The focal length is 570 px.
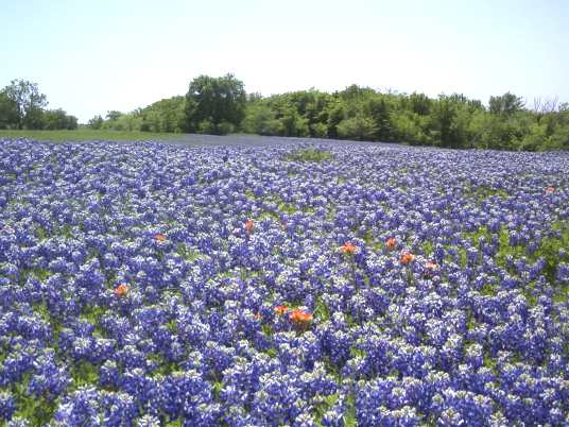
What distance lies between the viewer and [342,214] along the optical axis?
1178 cm

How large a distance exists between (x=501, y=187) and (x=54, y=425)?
1432 centimetres

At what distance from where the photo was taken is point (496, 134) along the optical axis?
171ft

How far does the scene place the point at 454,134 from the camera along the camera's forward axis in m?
52.5

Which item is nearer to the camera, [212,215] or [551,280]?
[551,280]

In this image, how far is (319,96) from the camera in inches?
2714

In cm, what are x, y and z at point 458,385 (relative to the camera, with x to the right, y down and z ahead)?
(165, 163, 545)

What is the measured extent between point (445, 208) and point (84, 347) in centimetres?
951

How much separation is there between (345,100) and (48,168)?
2347 inches

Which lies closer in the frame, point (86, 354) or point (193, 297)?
point (86, 354)

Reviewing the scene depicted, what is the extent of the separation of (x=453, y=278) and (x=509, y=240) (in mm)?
2883

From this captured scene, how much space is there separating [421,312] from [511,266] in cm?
330

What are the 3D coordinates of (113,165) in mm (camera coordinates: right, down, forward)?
(-4952, -1396, 16506)

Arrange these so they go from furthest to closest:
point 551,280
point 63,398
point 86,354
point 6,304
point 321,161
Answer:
point 321,161 > point 551,280 > point 6,304 > point 86,354 > point 63,398

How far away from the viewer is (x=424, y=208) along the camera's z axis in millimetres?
12576

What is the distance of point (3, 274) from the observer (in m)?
8.01

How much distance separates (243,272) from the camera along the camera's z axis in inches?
328

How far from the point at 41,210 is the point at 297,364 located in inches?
297

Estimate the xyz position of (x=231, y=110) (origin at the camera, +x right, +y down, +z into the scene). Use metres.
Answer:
(-4.95, -9.65, 53.83)

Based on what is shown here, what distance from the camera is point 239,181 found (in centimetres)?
1520

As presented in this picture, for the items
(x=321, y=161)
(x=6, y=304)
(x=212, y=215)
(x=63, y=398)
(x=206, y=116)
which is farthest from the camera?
(x=206, y=116)

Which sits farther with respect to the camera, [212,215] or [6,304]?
[212,215]

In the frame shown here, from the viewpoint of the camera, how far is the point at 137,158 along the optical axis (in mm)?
18241
